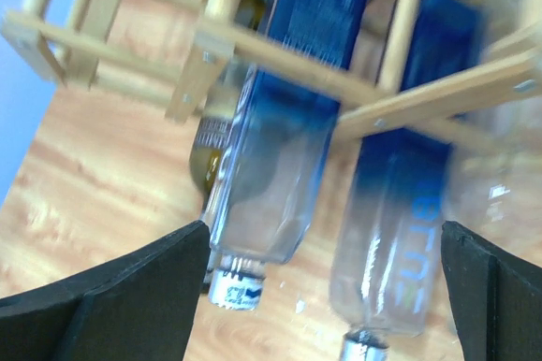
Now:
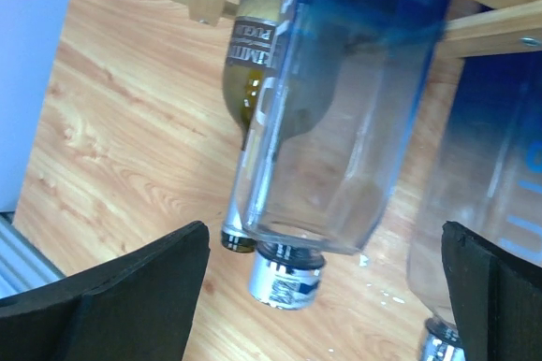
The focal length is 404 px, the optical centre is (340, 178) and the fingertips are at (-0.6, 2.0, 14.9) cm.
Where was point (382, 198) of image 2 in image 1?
[302, 228]
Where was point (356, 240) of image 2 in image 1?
[286, 253]
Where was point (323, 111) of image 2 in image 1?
[263, 182]
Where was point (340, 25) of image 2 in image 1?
[277, 122]
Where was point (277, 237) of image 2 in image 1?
[233, 252]
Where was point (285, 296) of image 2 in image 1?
[236, 299]
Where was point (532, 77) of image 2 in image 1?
[397, 151]
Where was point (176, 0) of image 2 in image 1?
[159, 104]
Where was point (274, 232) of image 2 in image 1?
[232, 249]
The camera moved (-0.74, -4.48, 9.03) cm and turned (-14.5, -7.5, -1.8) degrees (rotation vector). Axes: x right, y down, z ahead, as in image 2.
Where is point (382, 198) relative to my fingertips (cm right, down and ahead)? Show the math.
In image 1: (302, 228)
Lens distortion: small
Without the rotation = (302, 228) rotated by (14.5, 7.5, 1.8) degrees = (355, 125)
Disparity in y = 125 - 198 = -73 px
Pixels from centre = 125 - 178 = -53 px
Depth = (focal length * move down - pixels from centre * move ahead) / disparity = (404 * (-4.48) - (-53) * 9.03) / (-73) = (-1809.92 - (-478.59)) / (-73) = -1331.33 / (-73) = 18.2 cm
Right of the camera = (x - centre x) * depth / focal length = (382 - 340) * 18.2 / 404 = 1.9 cm
Down from the camera = (y - centre y) * depth / focal length = (198 - 178) * 18.2 / 404 = 0.9 cm
From the fingertips = (right, down, depth) - fingertips = (1.9, 0.9, 18.2) - (-0.6, 2.0, 14.9) = (2.5, -1.1, 3.3) cm
Between the fingers? no
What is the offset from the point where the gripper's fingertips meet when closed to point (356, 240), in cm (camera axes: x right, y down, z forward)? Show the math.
In image 1: (286, 253)
Lens distortion: small
Without the rotation = (286, 253) rotated by (14.5, 7.5, 1.8) degrees = (339, 149)
Disparity in y = 149 - 240 = -91 px
Pixels from centre = 149 - 178 = -29 px
Depth = (focal length * move down - pixels from centre * move ahead) / disparity = (404 * (-4.48) - (-29) * 9.03) / (-91) = (-1809.92 - (-261.87)) / (-91) = -1548.05 / (-91) = 17.0 cm
Right of the camera = (x - centre x) * depth / focal length = (356 - 340) * 17.0 / 404 = 0.7 cm
Down from the camera = (y - centre y) * depth / focal length = (240 - 178) * 17.0 / 404 = 2.6 cm
From the fingertips = (right, down, depth) - fingertips = (0.7, 2.6, 17.0) - (-0.6, 2.0, 14.9) = (1.3, 0.6, 2.1) cm
Between the fingers? no
